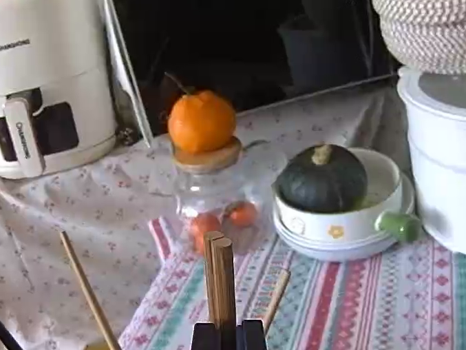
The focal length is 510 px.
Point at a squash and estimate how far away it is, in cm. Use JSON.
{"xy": [326, 177], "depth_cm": 56.5}
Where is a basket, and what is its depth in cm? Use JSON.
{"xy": [445, 15], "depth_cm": 47.1}
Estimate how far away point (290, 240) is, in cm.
59.3
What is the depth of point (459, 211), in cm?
50.1
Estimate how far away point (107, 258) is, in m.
0.832
